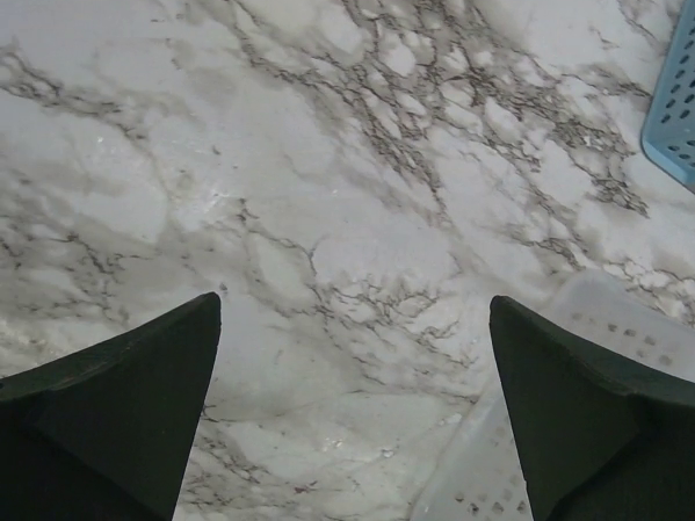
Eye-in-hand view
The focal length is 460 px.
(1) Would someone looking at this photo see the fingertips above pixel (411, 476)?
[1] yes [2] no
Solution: [1]
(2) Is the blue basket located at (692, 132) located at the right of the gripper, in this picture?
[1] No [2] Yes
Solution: [2]
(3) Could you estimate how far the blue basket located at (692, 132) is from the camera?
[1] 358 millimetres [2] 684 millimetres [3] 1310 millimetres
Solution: [1]
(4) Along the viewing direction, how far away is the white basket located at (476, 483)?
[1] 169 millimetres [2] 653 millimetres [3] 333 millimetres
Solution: [3]
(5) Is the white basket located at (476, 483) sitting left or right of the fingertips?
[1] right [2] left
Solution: [1]
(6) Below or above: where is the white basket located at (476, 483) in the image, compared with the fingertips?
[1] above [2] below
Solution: [2]
